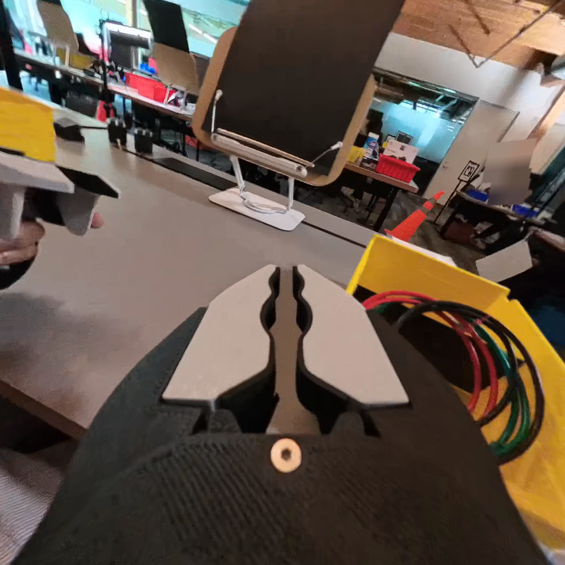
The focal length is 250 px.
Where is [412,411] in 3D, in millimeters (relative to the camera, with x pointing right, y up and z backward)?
(33, -32, -62)

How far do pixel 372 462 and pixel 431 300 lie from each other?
0.271 meters

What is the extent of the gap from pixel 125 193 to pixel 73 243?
211 millimetres

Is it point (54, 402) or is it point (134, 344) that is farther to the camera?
point (134, 344)

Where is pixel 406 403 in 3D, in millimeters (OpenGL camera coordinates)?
(32, -31, -64)

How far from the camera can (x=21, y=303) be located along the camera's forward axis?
257 millimetres

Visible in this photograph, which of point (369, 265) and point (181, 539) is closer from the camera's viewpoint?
point (181, 539)

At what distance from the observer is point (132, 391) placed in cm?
6.7

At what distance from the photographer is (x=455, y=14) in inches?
170.93

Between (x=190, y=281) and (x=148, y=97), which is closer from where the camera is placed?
(x=190, y=281)

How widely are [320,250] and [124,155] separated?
2.054ft

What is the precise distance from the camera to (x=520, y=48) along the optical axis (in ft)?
15.093

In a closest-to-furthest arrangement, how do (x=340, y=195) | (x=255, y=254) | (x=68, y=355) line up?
(x=68, y=355) < (x=255, y=254) < (x=340, y=195)

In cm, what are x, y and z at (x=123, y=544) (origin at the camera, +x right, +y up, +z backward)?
(-2.5, -4.1, -4.0)

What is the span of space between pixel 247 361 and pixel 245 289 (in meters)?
0.039

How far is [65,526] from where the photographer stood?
0.045 m

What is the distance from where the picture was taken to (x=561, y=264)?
1.851 metres

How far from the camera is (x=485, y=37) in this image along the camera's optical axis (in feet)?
14.739

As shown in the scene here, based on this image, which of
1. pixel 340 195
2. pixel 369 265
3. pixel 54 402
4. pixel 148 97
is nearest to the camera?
pixel 54 402

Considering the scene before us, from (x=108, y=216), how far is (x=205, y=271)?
20.9 cm

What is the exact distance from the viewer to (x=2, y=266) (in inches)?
9.00

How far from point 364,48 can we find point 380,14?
2.92 inches

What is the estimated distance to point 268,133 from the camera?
1.667 ft
